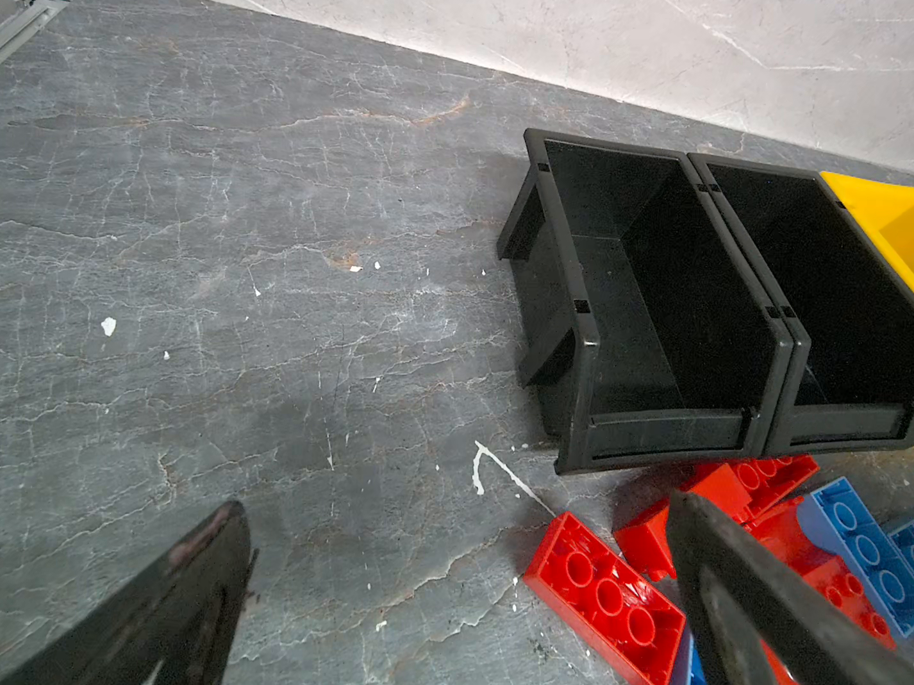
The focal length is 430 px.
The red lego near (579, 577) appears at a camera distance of 20cm.
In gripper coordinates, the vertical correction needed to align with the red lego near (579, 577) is 11cm down.
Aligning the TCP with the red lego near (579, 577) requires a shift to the right.
